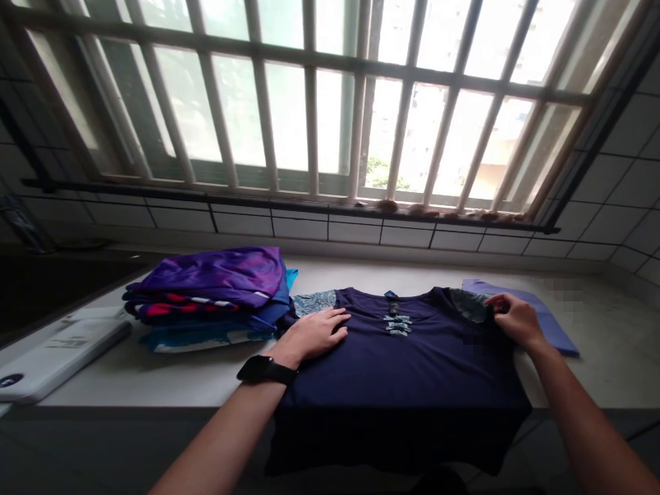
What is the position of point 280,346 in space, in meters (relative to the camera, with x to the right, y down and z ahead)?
(-0.070, 0.188, 0.378)

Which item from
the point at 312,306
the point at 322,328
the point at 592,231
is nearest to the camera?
the point at 322,328

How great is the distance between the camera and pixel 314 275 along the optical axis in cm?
65.3

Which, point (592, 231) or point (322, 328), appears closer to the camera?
point (322, 328)

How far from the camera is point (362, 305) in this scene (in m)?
0.528

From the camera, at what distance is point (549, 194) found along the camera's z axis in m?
0.598

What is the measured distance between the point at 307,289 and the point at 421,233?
387mm

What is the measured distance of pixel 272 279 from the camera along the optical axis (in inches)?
19.09

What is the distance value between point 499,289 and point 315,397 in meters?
0.504

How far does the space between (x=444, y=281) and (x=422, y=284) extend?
76mm

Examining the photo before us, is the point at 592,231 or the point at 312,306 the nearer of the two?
the point at 312,306

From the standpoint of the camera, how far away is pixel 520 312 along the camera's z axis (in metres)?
0.346

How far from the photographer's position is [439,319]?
18.17 inches

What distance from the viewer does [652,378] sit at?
0.989 feet

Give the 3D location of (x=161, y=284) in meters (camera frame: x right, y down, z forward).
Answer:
(-0.243, 0.077, 0.449)

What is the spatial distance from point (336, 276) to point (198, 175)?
0.497 metres

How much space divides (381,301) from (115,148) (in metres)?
0.749

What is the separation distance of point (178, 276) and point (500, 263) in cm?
79.4

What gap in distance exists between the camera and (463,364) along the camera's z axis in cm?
35.9

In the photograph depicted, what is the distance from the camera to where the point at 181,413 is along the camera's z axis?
0.372 meters

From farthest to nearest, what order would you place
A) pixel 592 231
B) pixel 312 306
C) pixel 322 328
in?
pixel 592 231 > pixel 312 306 > pixel 322 328

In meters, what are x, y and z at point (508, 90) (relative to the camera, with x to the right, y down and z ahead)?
(0.358, -0.421, 0.499)
